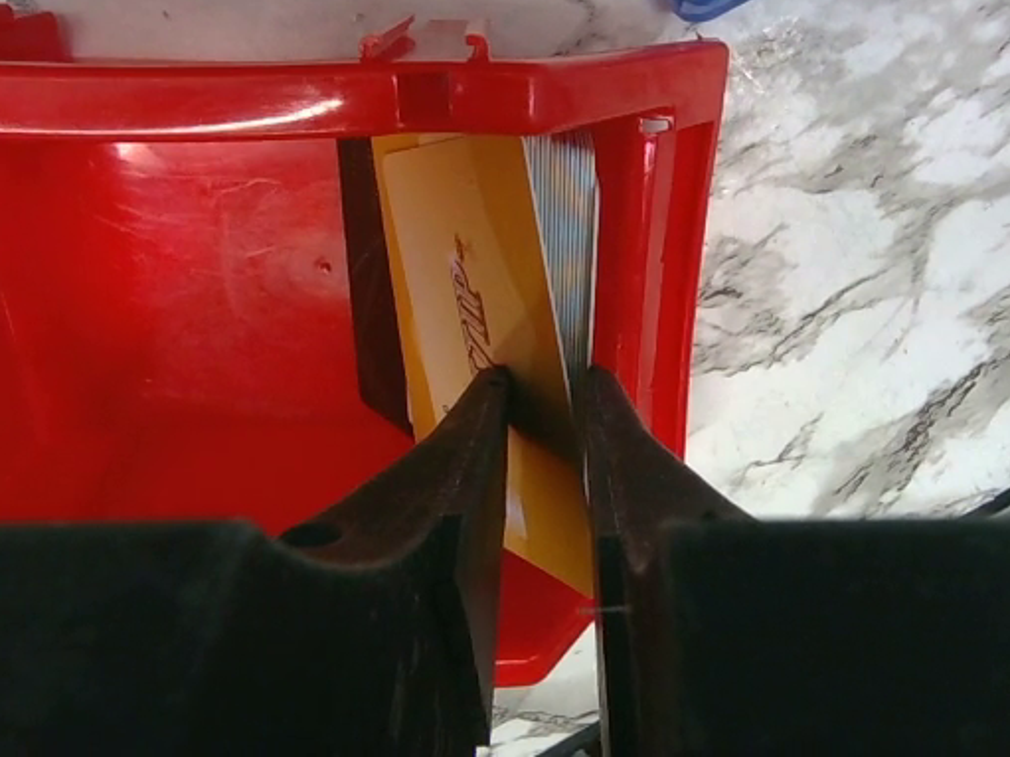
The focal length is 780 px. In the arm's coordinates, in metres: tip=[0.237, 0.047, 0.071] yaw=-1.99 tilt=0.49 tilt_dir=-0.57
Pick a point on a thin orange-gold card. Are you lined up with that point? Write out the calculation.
Thin orange-gold card: at (457, 204)
Spot straight below the gripper: (554, 389)
Error right in the picture ≈ -0.016 m
Error up in the picture ≈ 0.034 m
Picture right, in the arm's axes = (cos(yaw), sin(yaw)) = (cos(-1.99), sin(-1.99)) = (-0.407, -0.913)
Picture up, in the arm's axes = (-sin(yaw), cos(yaw)) = (0.913, -0.407)
Move = error right · picture right + error up · picture up = -0.016 · (-0.407, -0.913) + 0.034 · (0.913, -0.407) = (0.038, 0.001) m
Goal = tip + move = (0.237, 0.047) + (0.038, 0.001) = (0.275, 0.048) m
Length of the move = √(0.038² + 0.001²) = 0.038 m
Lined up (within 0.02 m)? 0.038 ≥ 0.02, so no
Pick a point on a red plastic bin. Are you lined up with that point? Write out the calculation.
Red plastic bin: at (151, 366)
Spot straight below the gripper: (554, 389)
Error right in the picture ≈ -0.105 m
Error up in the picture ≈ -0.019 m (as if seen from straight overhead; perspective puts the point's pixel above the landing spot)
Picture right, in the arm's axes = (cos(yaw), sin(yaw)) = (cos(-1.99), sin(-1.99)) = (-0.407, -0.913)
Picture up, in the arm's axes = (-sin(yaw), cos(yaw)) = (0.913, -0.407)
Move = error right · picture right + error up · picture up = -0.105 · (-0.407, -0.913) + (-0.019) · (0.913, -0.407) = (0.025, 0.104) m
Goal = tip + move = (0.237, 0.047) + (0.025, 0.104) = (0.262, 0.151) m
Length of the move = √(0.025² + 0.104²) = 0.107 m
Lined up (within 0.02 m)? 0.107 ≥ 0.02, so no
